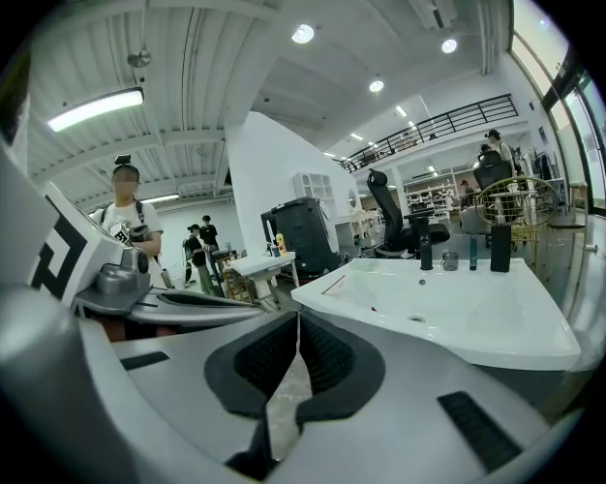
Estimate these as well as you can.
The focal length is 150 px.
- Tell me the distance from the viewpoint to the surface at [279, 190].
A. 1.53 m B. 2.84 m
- B
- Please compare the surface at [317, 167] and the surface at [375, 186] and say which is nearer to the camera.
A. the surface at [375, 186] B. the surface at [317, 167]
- A
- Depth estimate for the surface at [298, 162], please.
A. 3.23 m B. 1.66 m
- A
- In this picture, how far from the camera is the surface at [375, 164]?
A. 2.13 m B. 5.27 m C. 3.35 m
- B
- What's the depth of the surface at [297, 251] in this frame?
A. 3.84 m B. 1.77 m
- B
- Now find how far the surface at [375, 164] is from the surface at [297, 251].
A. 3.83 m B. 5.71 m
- B
